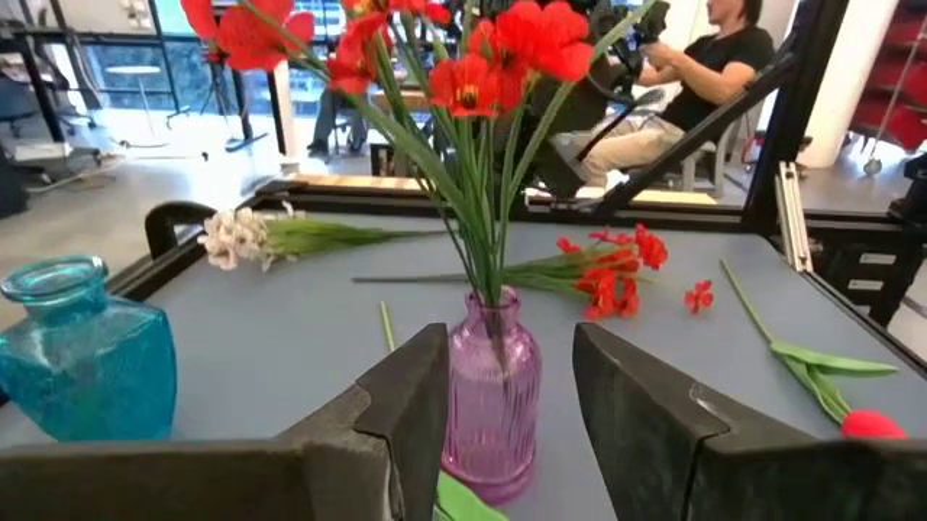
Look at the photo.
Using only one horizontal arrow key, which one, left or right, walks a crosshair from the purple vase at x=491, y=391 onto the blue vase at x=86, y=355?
Left.
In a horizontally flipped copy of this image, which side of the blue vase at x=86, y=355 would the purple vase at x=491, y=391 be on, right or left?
Left.
